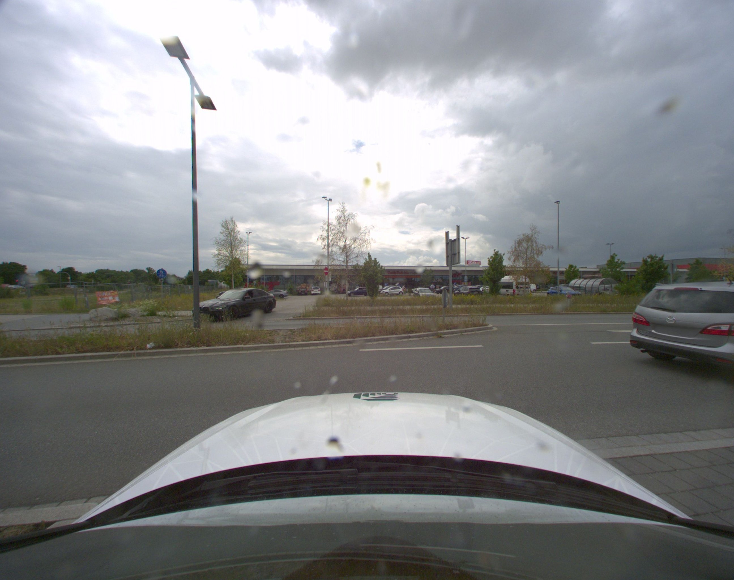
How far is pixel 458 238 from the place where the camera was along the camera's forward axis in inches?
592

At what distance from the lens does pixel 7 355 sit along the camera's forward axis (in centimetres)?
580

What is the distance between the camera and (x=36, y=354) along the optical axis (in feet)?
19.3

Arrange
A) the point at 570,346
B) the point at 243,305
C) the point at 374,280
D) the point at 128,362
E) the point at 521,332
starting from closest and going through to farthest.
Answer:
the point at 128,362 < the point at 570,346 < the point at 521,332 < the point at 243,305 < the point at 374,280

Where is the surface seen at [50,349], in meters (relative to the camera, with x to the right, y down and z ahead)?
(-7.12, 1.34, 6.08)

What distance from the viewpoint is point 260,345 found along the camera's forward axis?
21.4 feet

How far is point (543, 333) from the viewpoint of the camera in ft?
27.6

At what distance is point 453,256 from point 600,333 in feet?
27.4

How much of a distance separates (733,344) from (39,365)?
480 inches

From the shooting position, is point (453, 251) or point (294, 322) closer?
point (294, 322)

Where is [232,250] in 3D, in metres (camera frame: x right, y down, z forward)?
(-10.57, -2.84, 20.72)

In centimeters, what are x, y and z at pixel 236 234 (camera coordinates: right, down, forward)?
(-1032, -406, 2086)

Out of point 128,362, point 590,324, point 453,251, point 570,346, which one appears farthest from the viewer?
point 453,251

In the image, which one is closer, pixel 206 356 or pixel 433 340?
pixel 206 356

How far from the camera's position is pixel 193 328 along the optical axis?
23.9 feet

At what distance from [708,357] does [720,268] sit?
32.8 m

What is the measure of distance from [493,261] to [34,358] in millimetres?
30172

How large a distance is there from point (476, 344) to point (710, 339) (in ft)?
12.4

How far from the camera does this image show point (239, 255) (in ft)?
70.4

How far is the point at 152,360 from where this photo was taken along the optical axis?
575 cm

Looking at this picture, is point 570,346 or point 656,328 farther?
point 570,346

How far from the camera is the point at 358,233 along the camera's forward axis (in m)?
21.2

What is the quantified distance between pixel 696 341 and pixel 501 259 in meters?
25.4
